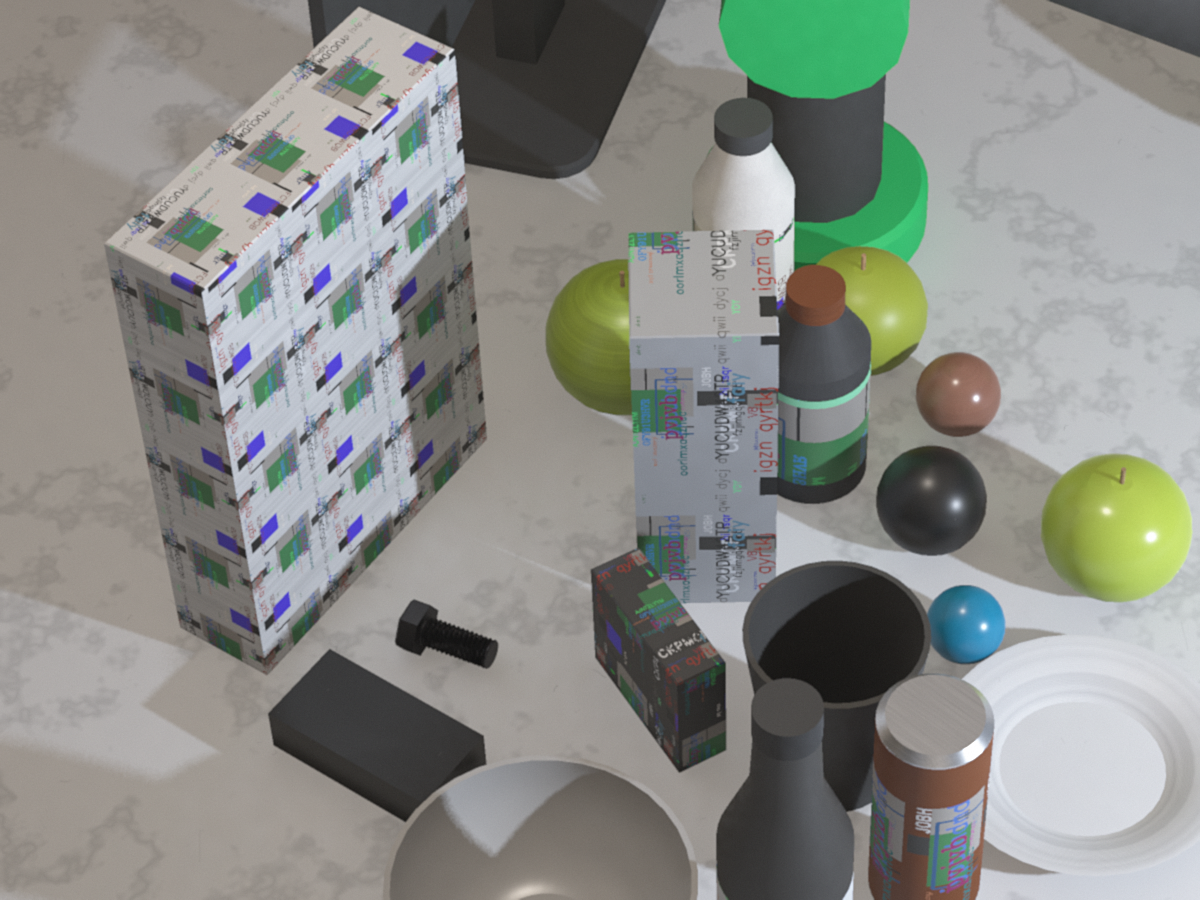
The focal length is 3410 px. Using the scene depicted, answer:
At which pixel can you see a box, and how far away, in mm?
[659, 659], 1626 mm

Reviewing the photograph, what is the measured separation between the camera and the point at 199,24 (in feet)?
6.715

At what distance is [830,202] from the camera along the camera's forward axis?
185.8 centimetres

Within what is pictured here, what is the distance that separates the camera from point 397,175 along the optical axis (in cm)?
161.5

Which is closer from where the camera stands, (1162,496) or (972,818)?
(972,818)

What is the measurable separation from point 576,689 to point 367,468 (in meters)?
0.153

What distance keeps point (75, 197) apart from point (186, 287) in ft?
1.504

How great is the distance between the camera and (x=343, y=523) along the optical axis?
1718 mm

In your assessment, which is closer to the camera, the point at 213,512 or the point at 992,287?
the point at 213,512

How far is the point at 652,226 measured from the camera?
1.921 meters

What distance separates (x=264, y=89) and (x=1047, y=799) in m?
0.668

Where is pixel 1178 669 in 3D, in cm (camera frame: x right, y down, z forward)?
(28.5, 10.8, 168.1)

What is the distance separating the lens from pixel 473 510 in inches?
70.31

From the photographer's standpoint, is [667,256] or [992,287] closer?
[667,256]

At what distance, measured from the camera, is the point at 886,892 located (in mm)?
1595

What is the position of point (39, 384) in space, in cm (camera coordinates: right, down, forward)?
(-30.5, -3.6, 185.5)

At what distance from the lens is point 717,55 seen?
2014 millimetres

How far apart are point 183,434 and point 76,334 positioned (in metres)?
0.296
